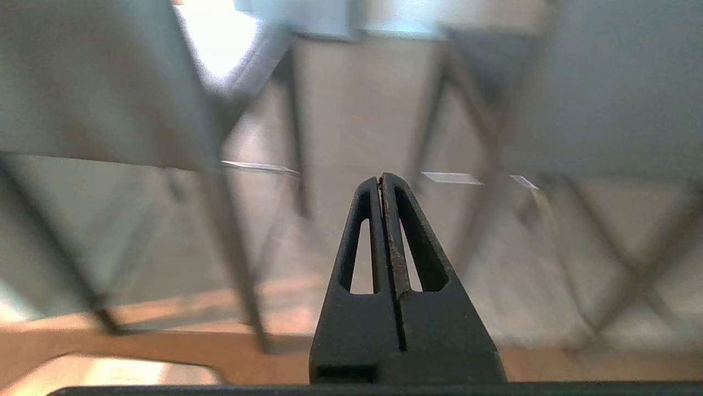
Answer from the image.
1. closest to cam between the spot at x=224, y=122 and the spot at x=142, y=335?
the spot at x=224, y=122
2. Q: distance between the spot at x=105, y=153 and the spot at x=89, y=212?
about 66.2 cm
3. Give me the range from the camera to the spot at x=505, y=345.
about 87.5 cm
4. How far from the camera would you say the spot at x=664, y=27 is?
about 32.0 cm
